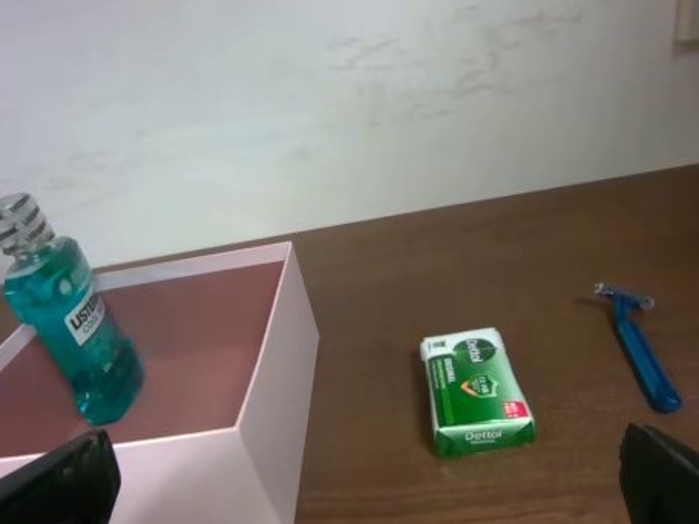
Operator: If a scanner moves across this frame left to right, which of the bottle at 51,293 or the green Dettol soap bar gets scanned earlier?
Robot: the bottle
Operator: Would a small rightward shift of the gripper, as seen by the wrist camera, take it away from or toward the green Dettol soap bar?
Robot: toward
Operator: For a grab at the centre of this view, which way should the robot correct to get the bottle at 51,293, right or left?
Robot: left
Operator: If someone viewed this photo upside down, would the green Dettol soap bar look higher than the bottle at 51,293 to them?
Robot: yes
